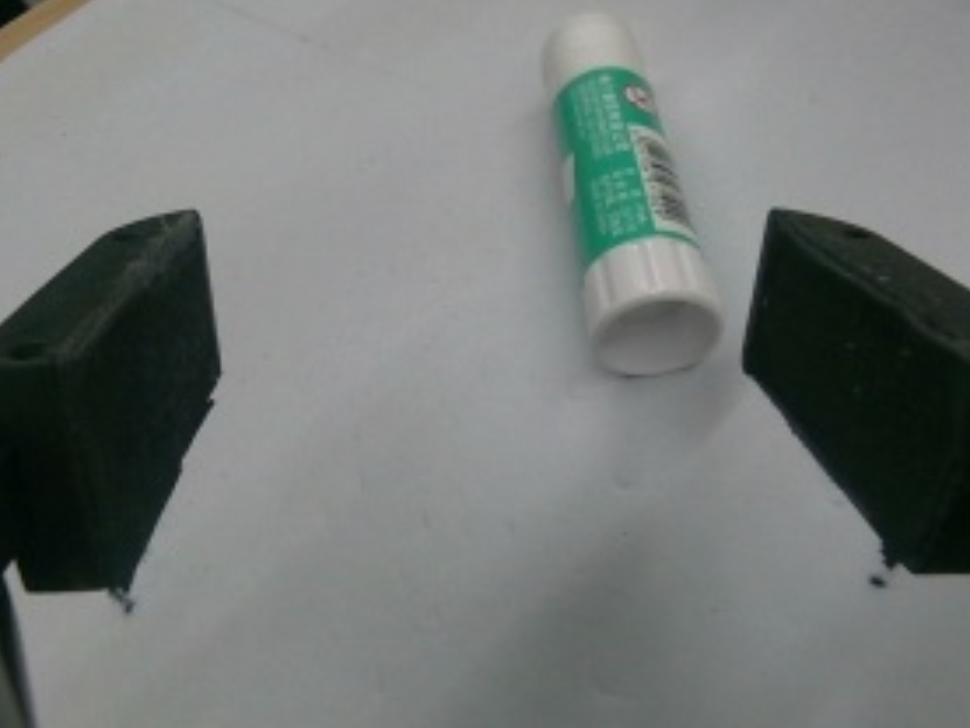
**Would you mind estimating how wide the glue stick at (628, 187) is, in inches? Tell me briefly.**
About 0.9 in.

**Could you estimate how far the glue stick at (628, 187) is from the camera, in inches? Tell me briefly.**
6.1 in.

